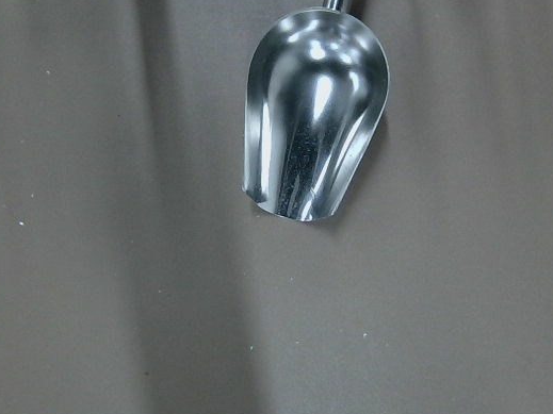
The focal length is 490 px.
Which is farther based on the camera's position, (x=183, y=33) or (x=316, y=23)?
(x=183, y=33)

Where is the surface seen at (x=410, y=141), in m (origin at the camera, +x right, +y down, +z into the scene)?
(0.101, -0.050, 0.366)

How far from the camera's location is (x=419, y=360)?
0.366 metres

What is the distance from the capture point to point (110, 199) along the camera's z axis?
1.258 feet

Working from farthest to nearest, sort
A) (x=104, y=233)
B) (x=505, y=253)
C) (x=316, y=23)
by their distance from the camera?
(x=104, y=233) → (x=505, y=253) → (x=316, y=23)

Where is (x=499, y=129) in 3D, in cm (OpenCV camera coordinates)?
(16.6, -5.8, 36.1)

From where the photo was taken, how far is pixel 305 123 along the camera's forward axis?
1.140ft

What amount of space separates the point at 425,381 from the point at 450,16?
0.274m

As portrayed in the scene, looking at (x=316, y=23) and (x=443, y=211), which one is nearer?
(x=316, y=23)

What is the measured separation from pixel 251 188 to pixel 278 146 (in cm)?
3.7

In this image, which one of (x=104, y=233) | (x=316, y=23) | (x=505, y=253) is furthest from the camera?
(x=104, y=233)

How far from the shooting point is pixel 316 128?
0.347m

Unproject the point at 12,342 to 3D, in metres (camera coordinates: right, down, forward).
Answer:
(-0.204, 0.105, 0.389)

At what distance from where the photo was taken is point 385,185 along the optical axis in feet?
1.205

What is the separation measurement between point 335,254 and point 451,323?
10.0cm

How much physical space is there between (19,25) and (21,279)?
197mm

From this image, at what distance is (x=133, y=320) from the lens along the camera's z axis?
382 millimetres

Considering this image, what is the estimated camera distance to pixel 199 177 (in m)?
0.378

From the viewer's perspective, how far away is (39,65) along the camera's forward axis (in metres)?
0.387

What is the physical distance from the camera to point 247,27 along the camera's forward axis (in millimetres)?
375

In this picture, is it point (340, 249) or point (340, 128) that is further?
point (340, 249)

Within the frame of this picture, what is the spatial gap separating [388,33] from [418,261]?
0.567ft

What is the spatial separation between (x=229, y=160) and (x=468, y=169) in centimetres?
17.9
